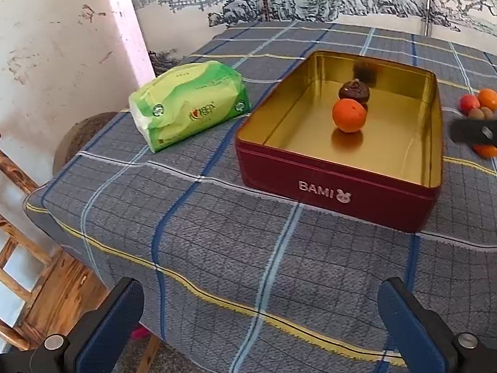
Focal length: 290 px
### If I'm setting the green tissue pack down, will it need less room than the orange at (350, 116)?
no

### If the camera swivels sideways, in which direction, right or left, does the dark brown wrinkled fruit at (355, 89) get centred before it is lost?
right

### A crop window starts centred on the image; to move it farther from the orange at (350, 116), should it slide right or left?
left

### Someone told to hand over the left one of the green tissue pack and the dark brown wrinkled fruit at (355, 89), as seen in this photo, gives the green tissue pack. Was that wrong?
no

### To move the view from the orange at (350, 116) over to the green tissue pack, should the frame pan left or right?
left

